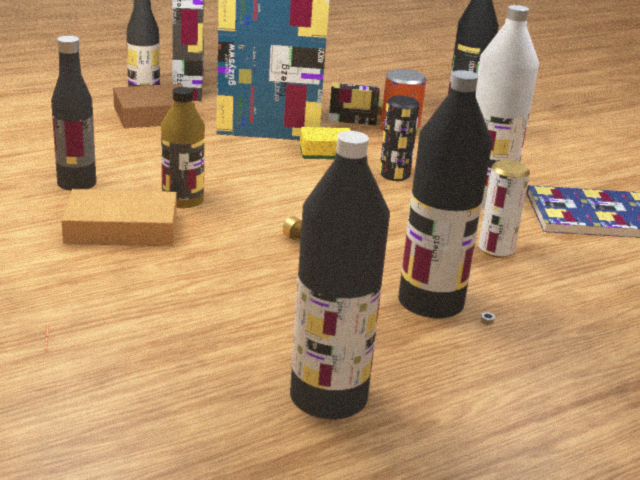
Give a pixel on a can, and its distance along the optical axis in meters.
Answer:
[399,138], 1.509 meters

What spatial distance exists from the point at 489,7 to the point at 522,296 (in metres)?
0.678

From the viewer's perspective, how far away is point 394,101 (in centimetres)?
149.8

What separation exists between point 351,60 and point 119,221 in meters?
0.960

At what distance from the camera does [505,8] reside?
2595mm

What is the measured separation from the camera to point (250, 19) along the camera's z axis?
5.143ft

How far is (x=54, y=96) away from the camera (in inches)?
54.20

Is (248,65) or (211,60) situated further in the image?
(211,60)

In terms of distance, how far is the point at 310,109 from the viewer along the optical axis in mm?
1644

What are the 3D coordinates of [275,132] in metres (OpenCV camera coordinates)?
(-0.080, -0.192, 1.666)

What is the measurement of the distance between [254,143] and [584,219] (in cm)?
58.1

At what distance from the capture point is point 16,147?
1562 millimetres

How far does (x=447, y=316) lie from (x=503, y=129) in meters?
0.363

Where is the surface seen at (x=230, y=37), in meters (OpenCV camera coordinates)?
(-0.152, -0.344, 1.583)

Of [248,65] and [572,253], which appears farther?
[248,65]

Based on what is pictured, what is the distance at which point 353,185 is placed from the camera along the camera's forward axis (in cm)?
89.4

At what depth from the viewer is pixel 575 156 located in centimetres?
169.8

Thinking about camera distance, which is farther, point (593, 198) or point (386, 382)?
point (593, 198)

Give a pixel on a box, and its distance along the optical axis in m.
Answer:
(119, 218), 1.291 m
